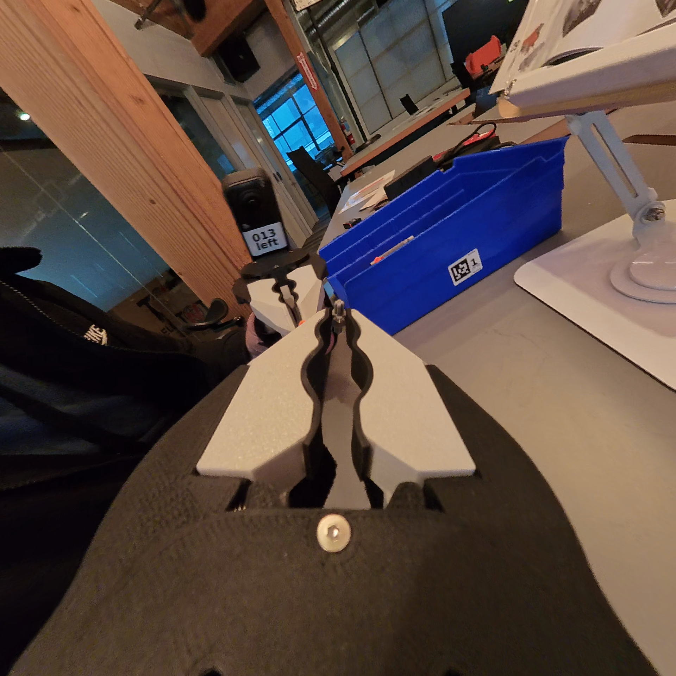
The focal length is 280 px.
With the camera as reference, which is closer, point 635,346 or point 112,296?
point 635,346

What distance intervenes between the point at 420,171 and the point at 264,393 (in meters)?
0.748

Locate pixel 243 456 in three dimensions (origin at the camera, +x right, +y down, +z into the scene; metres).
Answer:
(-0.022, 0.028, 0.066)

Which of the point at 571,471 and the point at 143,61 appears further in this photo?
the point at 143,61

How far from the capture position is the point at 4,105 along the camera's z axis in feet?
6.620

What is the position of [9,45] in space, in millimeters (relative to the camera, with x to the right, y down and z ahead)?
(-554, -494, 479)

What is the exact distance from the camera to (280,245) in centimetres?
30.8

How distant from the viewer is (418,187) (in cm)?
48.2

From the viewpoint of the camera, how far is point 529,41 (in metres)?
0.252

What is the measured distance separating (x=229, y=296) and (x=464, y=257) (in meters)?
0.585

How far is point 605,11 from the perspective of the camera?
0.523 feet

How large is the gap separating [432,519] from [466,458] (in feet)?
0.066

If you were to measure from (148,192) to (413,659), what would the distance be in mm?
780

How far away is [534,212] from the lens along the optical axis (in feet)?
1.086

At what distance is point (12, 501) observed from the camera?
0.199 m

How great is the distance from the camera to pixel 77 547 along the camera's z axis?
21.3 cm

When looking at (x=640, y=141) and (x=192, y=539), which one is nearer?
(x=192, y=539)

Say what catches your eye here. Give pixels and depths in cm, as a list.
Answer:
- small grey pin-like connector [338,313]: 14.2 cm
- white stand [603,256]: 28.3 cm
- blue plastic bin [457,234]: 32.1 cm
